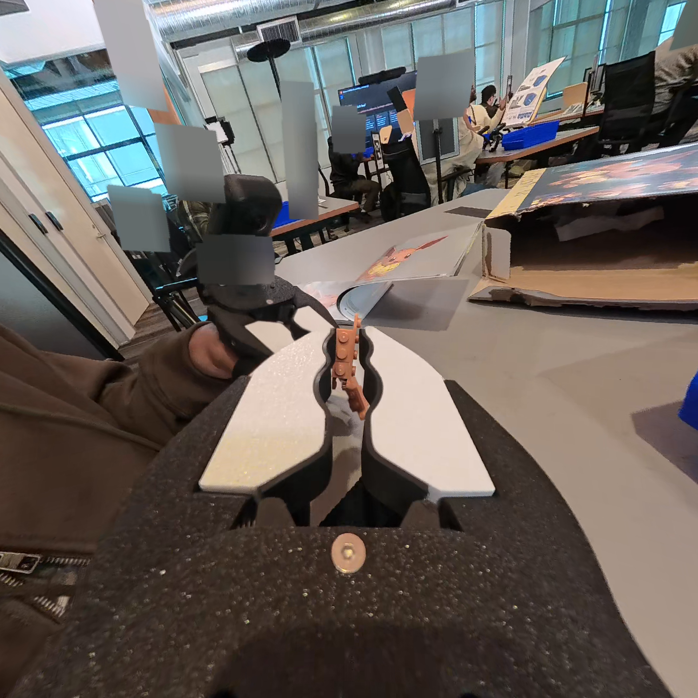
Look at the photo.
Tell me the distance between the camera and the surface at [368, 525]. No need to be exact. Tell me briefly.
0.2 m from the camera.
please estimate depth for the surface at [97, 229]
No need to be exact. Tell me briefly.
3.4 m from the camera.
If you measured from the camera, how much farther would the surface at [400, 215] be than the surface at [318, 425]? No need to be exact. Answer in a sentence.
The gap is 2.6 m.
Is the surface at [486, 112] in excess of 1.2 m from the lens? Reply YES or NO.
YES
Let me know the depth of the surface at [71, 104]. No need to be exact. Tell me briefly.
Maybe 3.8 m.
Need depth of the surface at [497, 169] from the camera. No need to be exact. Tell me briefly.
3.4 m, roughly.
Give an estimate of the distance between the surface at [497, 169] and the surface at [71, 104]. No need to be exact. Tell me briefly.
5.4 m or so.
